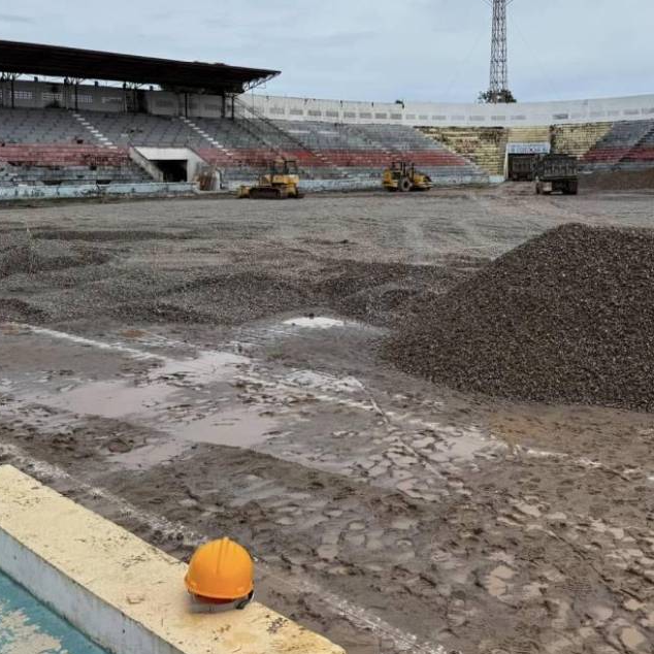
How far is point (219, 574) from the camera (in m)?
2.729
